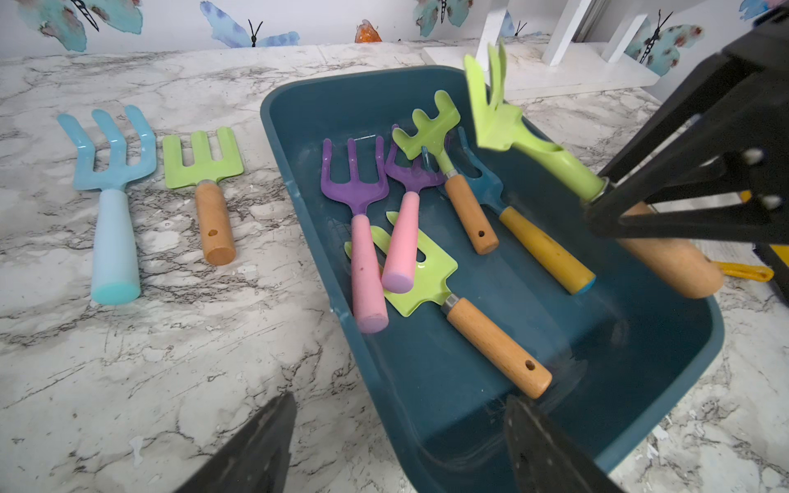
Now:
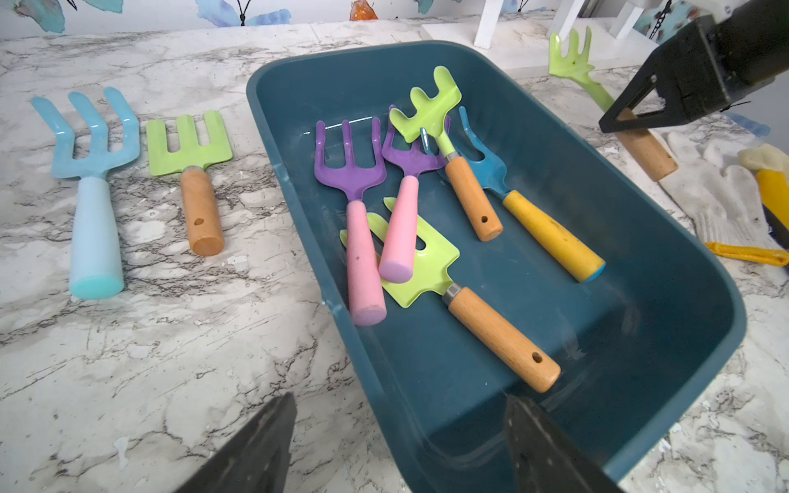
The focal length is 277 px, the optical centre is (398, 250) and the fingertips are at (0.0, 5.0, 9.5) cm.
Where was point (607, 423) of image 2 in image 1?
[593, 427]
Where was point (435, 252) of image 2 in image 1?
[434, 264]
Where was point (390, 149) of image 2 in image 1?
[392, 166]
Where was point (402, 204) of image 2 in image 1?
[404, 218]
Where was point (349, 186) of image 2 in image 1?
[354, 201]
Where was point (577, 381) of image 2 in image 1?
[568, 388]
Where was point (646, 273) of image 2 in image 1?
[633, 287]
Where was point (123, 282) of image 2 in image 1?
[140, 289]
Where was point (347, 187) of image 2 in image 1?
[351, 201]
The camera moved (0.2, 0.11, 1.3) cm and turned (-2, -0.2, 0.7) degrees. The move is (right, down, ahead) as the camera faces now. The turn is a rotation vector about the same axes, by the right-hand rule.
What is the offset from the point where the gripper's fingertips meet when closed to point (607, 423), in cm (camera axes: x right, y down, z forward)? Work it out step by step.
Match in image 1: (593, 427)
Lens distortion: small
Without the rotation = (593, 427) rotated by (2, 0.2, -0.7) degrees = (592, 412)
Shift in x = 592 − 607 = -15 px
Pixels from centre = 592 − 398 = 194 px
Depth = (focal length × move right − pixels from centre × move ahead) / shift = (277 × 0.2 − 194 × 1.3) / (-15) = (55.4 − 252.2) / (-15) = -196.8 / (-15) = 13.1 cm
Right of the camera ≈ 9.9 cm
Down from the camera ≈ 7.7 cm
From the fingertips = (right, down, depth) − fingertips = (9.9, 7.7, 13.1) − (0.0, 5.0, 9.5) = (9.9, 2.7, 3.6) cm
Is that point where the fingertips would close? no
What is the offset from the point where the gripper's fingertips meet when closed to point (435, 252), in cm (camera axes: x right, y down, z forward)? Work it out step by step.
Match in image 1: (434, 264)
Lens distortion: small
Without the rotation = (434, 264) rotated by (2, 0.2, -0.7) degrees = (435, 254)
Shift in y = 254 − 252 = 2 px, too small to triangulate
Depth ≈ 23.0 cm
Right of the camera = (x − centre x) × depth / focal length = (435 − 398) × 23.0 / 277 = 3.1 cm
Down from the camera = (y − centre y) × depth / focal length = (252 − 250) × 23.0 / 277 = 0.2 cm
From the fingertips = (right, down, depth) − fingertips = (3.1, 0.2, 23.0) − (0.0, 5.0, 9.5) = (3.1, -4.8, 13.5) cm
Is that point where the fingertips would close? no
